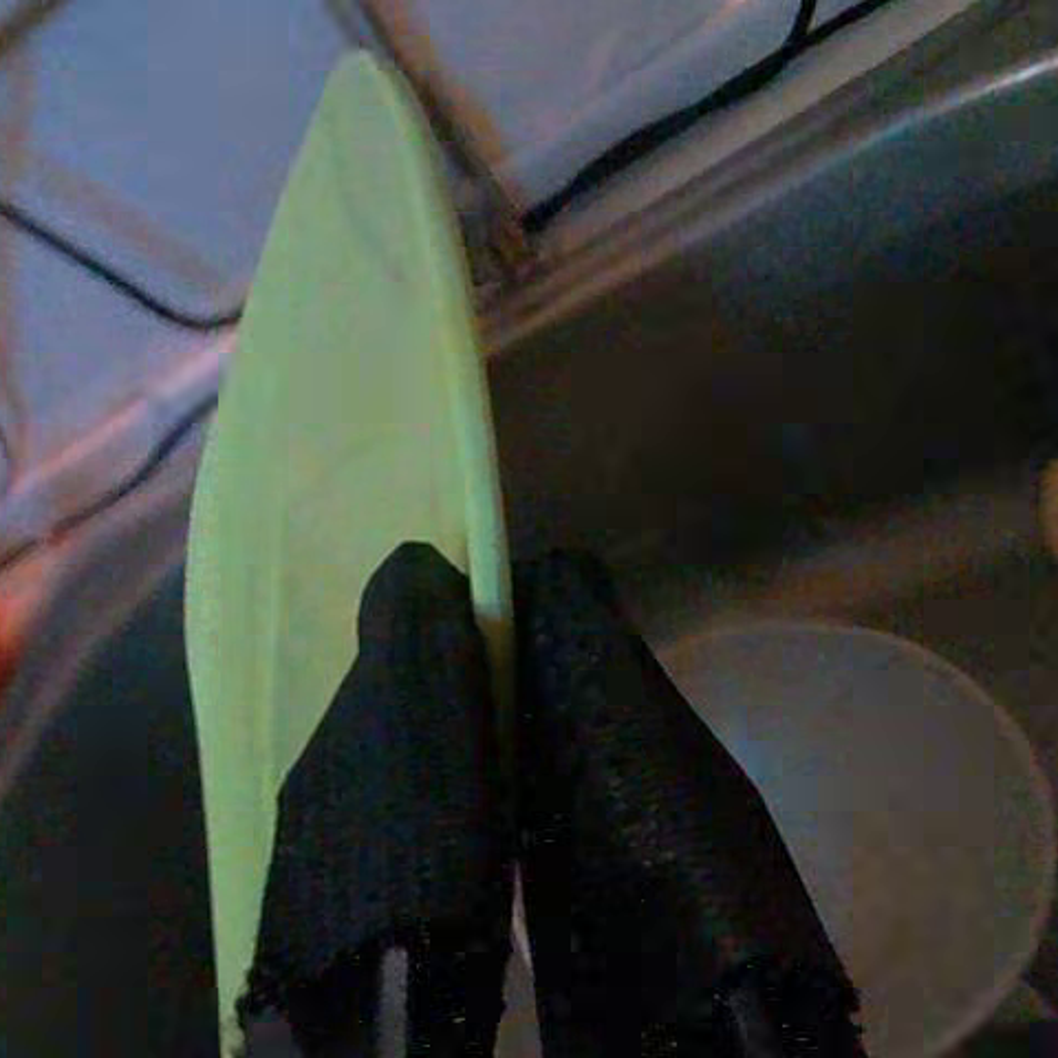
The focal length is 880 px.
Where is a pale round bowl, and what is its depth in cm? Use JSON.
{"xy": [884, 816], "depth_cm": 32.6}
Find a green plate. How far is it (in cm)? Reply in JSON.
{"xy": [342, 486], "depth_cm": 17.5}
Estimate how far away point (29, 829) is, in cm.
31.8
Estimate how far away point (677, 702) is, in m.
0.070
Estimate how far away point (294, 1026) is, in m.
0.055
